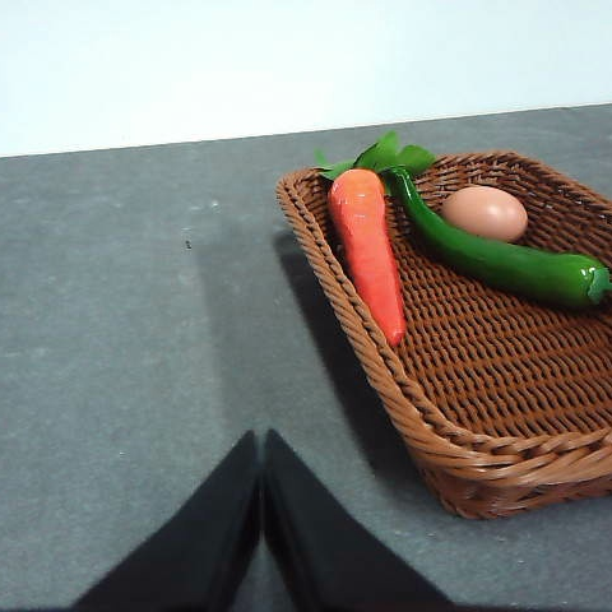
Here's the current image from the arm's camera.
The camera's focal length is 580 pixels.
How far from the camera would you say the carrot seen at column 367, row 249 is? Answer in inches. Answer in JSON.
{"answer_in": 14.2}
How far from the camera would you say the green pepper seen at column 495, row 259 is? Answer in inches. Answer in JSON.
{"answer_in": 14.5}
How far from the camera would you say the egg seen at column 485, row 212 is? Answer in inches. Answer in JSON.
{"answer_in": 15.9}
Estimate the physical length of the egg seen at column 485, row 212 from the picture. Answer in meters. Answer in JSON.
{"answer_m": 0.059}
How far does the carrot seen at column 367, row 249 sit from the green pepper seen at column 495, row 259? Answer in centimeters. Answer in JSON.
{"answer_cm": 8.3}
